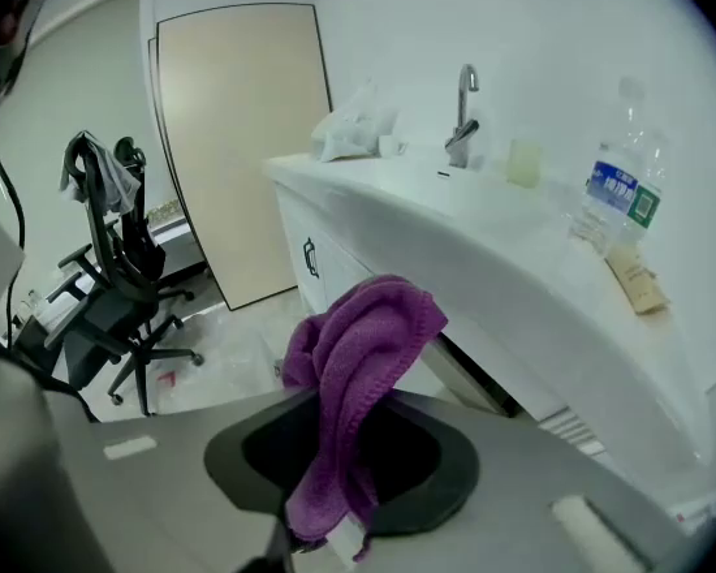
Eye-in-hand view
1. Locate any cloth with one point. Don't guess: give "missing" if it isn't shown.
359,352
2. Give me the range from the camera to point 288,145.
88.6 cm.
3. How far do you reckon point 242,128 is from point 346,262?
98.5 cm.
